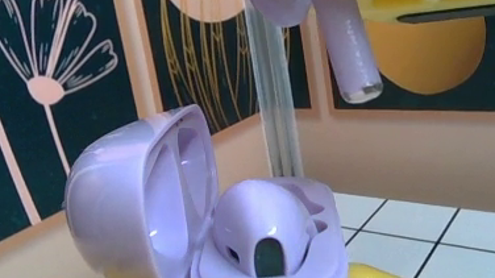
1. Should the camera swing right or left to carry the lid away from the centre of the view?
Right.
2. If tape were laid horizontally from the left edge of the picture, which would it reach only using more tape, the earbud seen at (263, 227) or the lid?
The earbud.
